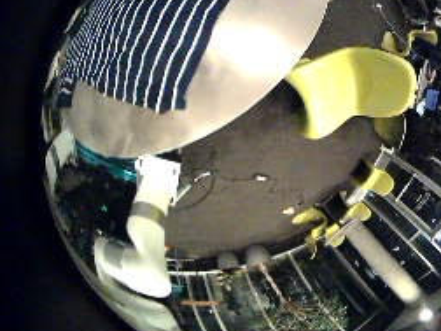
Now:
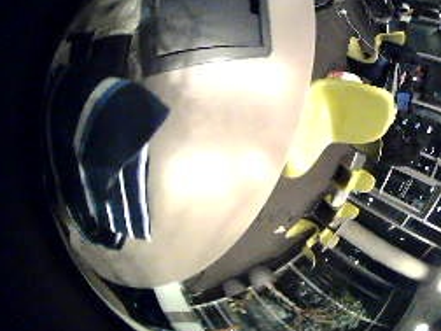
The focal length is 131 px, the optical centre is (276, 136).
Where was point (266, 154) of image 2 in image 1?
[296, 32]
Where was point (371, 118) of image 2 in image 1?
[395, 90]
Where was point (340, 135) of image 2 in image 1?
[363, 109]
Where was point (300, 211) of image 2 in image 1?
[312, 197]
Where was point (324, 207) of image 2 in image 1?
[337, 202]
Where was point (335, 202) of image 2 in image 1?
[349, 200]
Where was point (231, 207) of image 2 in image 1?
[265, 57]
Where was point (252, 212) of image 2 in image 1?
[278, 77]
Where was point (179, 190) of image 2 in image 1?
[240, 24]
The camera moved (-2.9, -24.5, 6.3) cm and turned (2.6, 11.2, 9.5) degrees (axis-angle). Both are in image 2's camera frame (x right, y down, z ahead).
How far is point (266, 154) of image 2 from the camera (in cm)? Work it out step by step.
In image 1: (296, 32)
Lens distortion: too large to triangulate
Depth ≈ 18.9 cm
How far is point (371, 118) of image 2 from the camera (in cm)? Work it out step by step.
In image 1: (395, 90)
Lens distortion: too large to triangulate
Depth ≈ 63.7 cm
